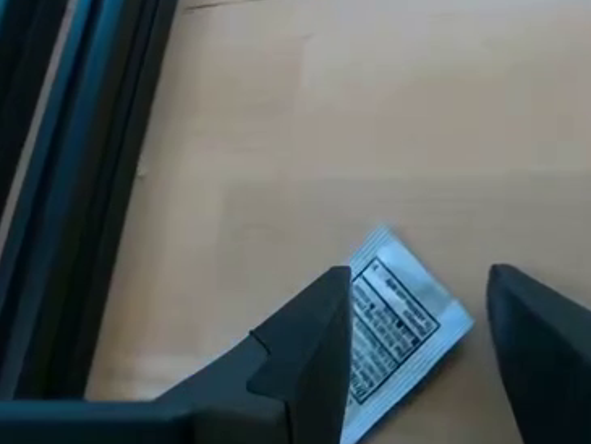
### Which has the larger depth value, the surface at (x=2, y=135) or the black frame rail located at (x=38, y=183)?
Farther: the surface at (x=2, y=135)

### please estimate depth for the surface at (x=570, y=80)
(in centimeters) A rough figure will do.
About 10 centimeters.

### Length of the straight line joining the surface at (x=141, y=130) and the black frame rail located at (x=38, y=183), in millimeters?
Estimated: 30 millimeters.

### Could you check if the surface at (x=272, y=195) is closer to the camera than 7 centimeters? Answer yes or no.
no

